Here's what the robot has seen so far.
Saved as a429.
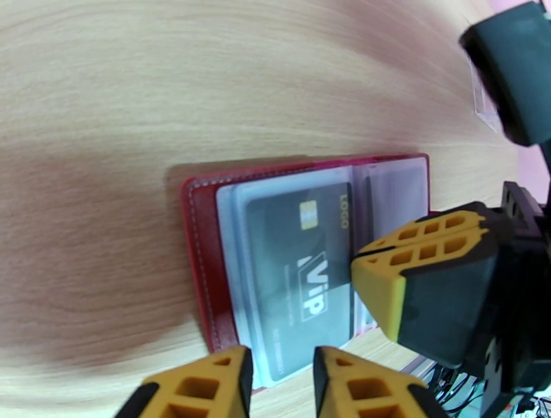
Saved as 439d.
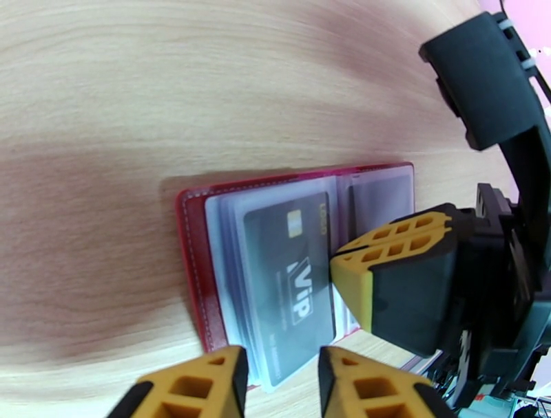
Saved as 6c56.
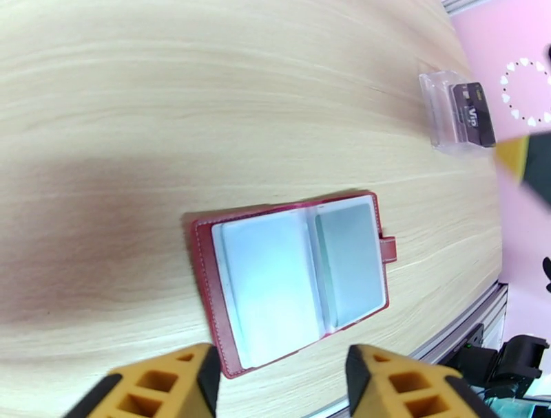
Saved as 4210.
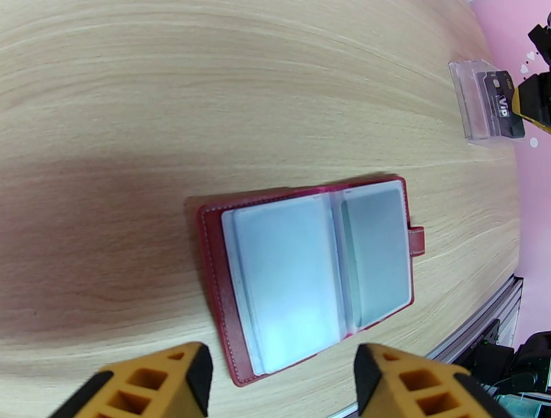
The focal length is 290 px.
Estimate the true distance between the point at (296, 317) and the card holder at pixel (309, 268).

roughly 2.9cm

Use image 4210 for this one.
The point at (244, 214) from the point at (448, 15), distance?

~45.9cm

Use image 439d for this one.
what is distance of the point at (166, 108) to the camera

The camera is 10.1cm from the point at (166, 108).

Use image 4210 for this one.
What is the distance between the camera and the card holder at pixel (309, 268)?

16.1cm.

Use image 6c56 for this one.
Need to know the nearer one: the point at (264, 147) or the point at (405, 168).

The point at (264, 147).

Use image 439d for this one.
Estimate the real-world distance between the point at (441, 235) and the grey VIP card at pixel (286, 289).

approx 7.3cm

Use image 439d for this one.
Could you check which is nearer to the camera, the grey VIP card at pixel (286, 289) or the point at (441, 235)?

It looks like the point at (441, 235) is nearer.

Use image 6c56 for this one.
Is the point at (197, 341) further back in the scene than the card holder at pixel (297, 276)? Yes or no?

no

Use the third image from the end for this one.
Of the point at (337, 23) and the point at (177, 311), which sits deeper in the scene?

It would be the point at (337, 23).

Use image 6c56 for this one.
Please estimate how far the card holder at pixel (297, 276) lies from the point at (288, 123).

My estimate is 10.8cm.

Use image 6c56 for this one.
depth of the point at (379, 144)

Maybe 25.6cm.

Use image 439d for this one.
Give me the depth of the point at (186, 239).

About 10.7cm.

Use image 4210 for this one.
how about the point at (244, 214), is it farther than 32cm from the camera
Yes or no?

no

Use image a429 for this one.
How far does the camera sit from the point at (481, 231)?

9.0cm.

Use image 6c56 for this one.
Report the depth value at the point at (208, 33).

About 17.6cm from the camera.

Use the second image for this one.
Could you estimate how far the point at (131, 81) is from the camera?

9.2cm, roughly.

